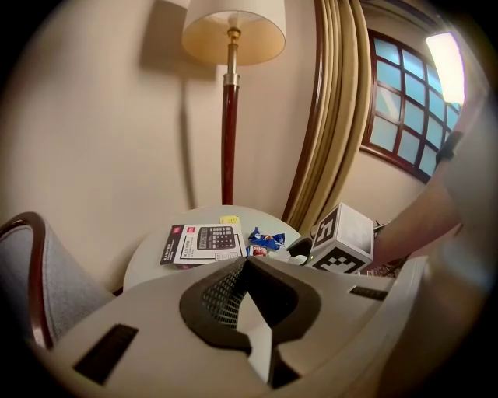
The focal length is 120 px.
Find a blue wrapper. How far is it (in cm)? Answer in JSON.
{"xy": [274, 242], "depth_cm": 30.2}
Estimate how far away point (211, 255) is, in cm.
23.2
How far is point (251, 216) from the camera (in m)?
0.433
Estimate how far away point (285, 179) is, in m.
0.753
